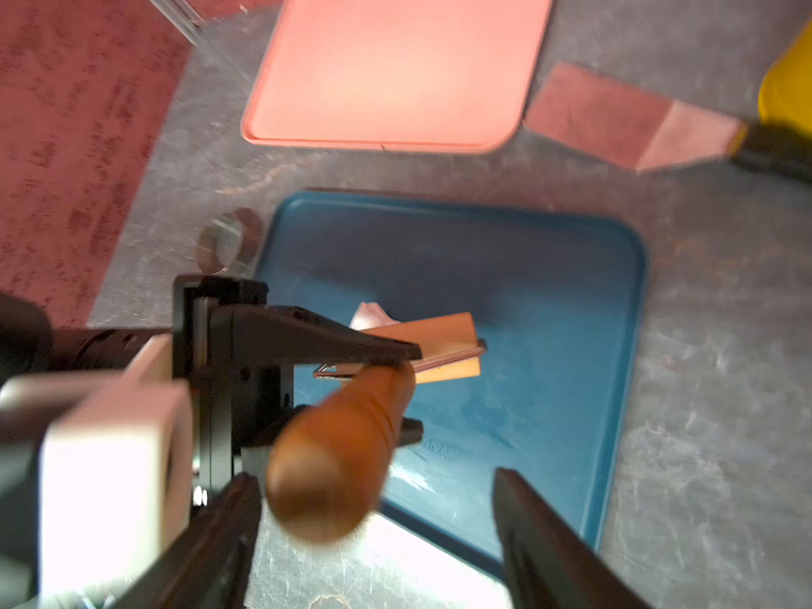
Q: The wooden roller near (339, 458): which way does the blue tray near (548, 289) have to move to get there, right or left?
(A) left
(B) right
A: (A) left
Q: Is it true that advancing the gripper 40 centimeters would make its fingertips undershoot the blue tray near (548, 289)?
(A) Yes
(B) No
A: (B) No
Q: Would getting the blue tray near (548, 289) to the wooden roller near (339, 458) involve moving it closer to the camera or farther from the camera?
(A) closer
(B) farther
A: (A) closer
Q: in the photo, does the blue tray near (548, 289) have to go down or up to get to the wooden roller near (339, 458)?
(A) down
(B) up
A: (A) down
